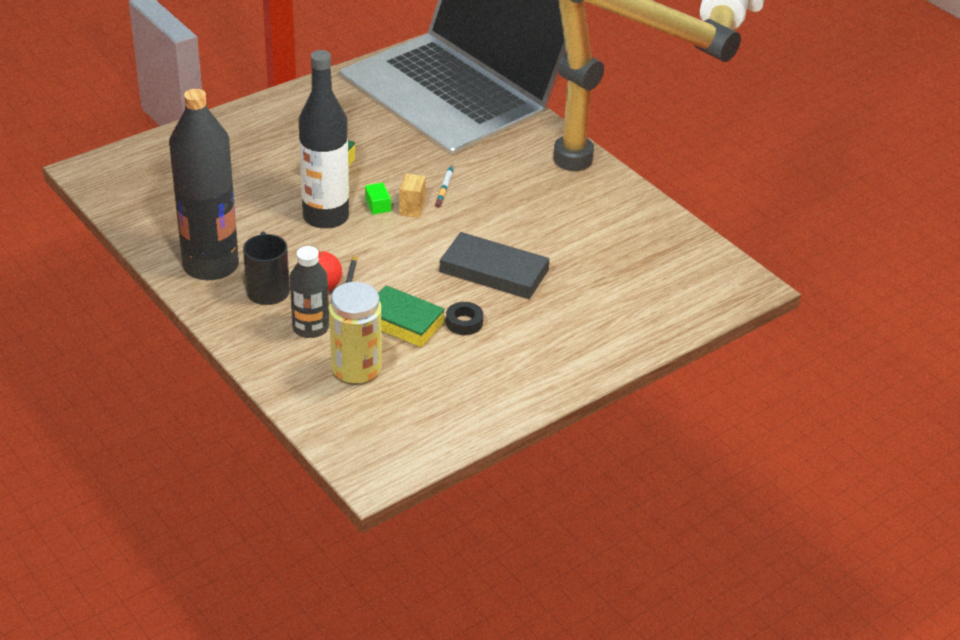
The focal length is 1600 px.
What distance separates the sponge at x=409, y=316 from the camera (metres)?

2.38 m.

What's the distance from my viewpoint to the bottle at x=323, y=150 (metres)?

2.49 m.

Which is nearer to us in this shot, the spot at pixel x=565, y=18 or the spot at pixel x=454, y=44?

The spot at pixel x=565, y=18.

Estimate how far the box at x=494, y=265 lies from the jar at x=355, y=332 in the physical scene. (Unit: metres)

0.33 m.

